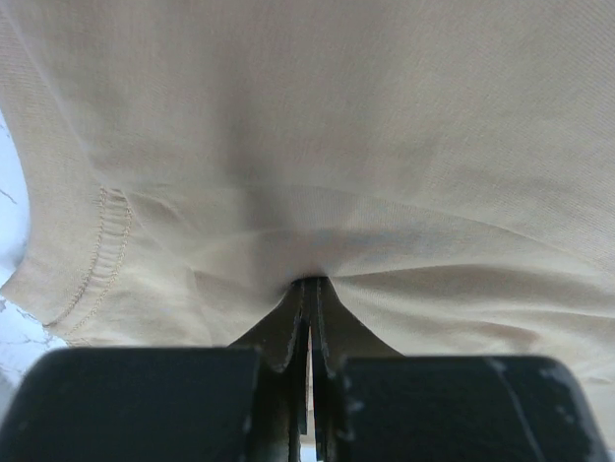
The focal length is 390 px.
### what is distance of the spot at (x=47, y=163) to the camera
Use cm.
11.4 cm.

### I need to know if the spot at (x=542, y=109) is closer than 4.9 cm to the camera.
No.

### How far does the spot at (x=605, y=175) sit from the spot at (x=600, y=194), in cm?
0.6 cm.

